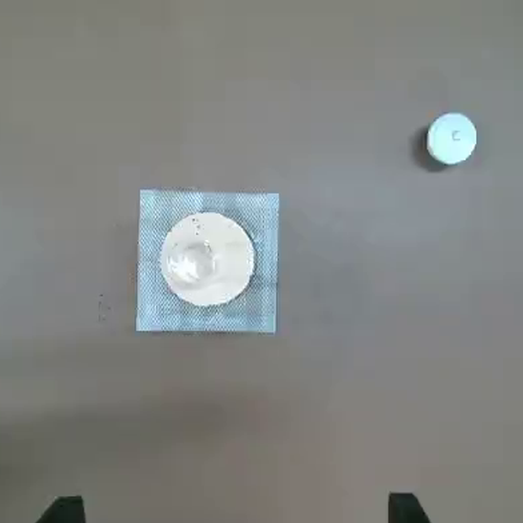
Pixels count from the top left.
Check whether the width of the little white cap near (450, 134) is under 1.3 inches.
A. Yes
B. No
B.
